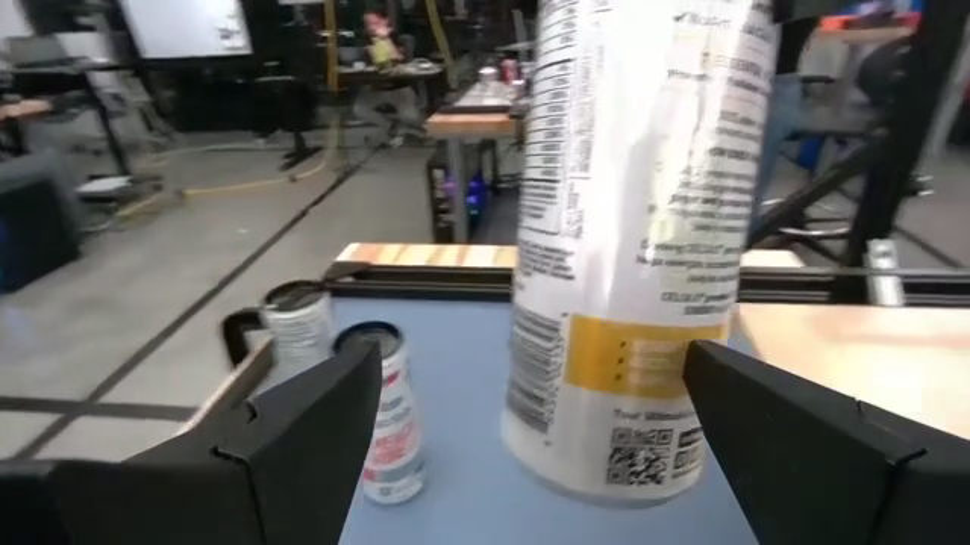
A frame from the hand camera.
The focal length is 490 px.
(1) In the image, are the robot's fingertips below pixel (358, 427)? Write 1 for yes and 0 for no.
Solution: 0.
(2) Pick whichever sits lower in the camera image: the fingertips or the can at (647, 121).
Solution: In the camera image, the fingertips appear lower than the can at (647, 121).
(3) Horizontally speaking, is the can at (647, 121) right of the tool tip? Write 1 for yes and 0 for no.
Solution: 1
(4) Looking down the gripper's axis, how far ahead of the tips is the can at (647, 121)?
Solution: About 1.1 centimeters along the axis.
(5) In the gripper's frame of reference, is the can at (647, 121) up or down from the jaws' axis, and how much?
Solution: It's 5.1 centimeters up in the gripper's frame.
